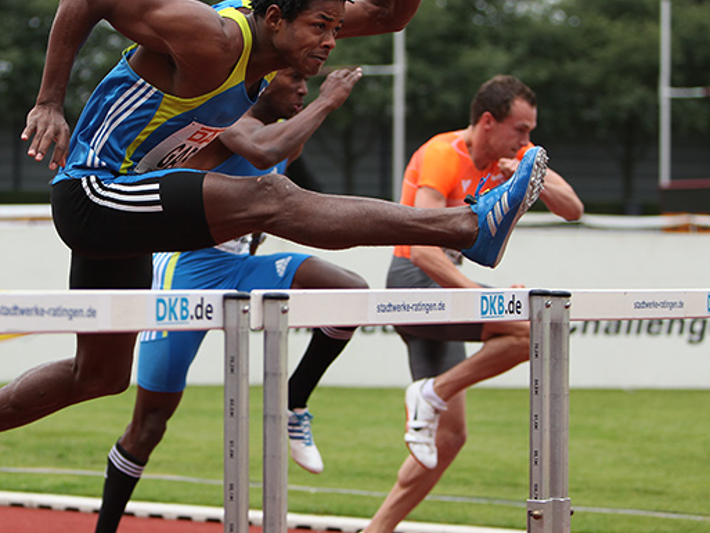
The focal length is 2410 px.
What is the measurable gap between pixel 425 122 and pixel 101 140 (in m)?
66.2

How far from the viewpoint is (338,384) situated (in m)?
23.4

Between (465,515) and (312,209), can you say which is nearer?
(312,209)

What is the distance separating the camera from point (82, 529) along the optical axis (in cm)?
1269

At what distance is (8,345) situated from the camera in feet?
74.6

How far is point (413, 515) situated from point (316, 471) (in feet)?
13.2

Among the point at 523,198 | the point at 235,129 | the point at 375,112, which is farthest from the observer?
the point at 375,112

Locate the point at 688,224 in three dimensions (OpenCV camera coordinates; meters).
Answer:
(5.96, -0.74, 43.05)

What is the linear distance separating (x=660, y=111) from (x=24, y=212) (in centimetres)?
4659

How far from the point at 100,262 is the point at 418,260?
3.06m

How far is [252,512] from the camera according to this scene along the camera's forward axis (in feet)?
42.1

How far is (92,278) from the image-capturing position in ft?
25.5

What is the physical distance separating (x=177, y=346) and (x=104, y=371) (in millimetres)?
1519

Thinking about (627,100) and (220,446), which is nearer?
(220,446)

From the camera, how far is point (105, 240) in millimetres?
7130

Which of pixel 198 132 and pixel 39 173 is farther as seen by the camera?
pixel 39 173

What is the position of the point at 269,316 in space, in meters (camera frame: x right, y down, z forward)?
(-0.20, 0.11, 5.51)

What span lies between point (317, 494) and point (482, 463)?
2259 mm

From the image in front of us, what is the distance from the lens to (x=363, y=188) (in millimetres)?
75361

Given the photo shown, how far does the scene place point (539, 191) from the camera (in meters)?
7.06

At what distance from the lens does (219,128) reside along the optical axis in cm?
771

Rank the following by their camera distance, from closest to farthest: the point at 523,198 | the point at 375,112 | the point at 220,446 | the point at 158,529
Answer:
the point at 523,198 → the point at 158,529 → the point at 220,446 → the point at 375,112

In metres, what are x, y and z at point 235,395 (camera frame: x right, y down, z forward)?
(-0.27, 0.29, 5.44)
